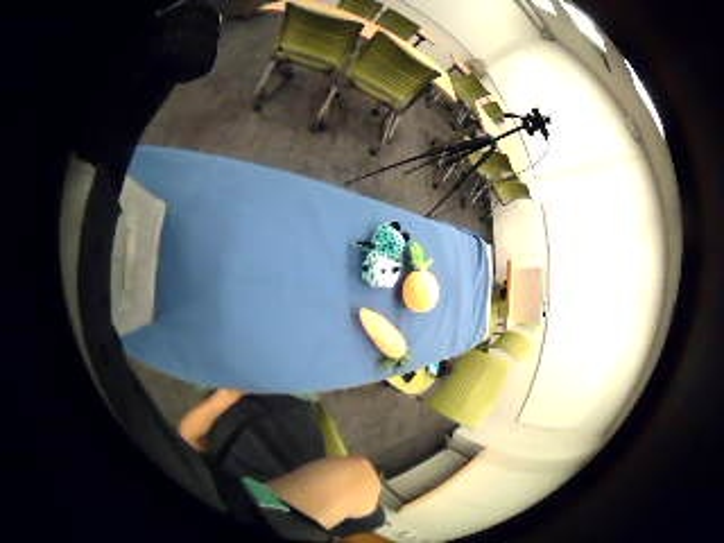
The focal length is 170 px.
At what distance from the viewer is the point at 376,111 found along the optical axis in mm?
1408

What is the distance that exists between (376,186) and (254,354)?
1.405 metres

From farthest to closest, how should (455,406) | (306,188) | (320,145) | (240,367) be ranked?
(320,145), (455,406), (306,188), (240,367)

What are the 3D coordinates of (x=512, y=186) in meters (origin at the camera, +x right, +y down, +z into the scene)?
(2.022, -1.045, 1.780)

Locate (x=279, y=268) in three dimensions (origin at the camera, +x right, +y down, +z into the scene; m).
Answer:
(-0.160, 0.012, 0.289)

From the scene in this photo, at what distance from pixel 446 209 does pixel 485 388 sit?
1810 mm

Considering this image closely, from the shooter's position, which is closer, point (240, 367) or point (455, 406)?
point (240, 367)

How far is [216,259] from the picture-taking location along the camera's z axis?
22.7 cm

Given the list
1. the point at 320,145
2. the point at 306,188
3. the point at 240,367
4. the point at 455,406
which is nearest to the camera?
the point at 240,367

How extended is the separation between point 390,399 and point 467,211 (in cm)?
248.3

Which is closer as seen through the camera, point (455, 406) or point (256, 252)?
point (256, 252)

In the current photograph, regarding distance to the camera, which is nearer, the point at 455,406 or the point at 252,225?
the point at 252,225

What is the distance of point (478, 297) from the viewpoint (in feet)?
2.172

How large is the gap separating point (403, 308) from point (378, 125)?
1.826 m

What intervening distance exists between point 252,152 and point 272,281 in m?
1.145

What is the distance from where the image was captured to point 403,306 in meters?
0.441

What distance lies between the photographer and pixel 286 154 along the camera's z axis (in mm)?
1000

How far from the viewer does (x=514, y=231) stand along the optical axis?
2.281 meters

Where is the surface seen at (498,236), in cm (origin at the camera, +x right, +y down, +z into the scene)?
(231.8, -44.1, 252.4)

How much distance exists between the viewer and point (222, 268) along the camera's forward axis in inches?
9.20

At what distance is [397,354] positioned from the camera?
1.235ft

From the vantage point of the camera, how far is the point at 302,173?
1.055m

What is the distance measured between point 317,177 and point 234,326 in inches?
44.79
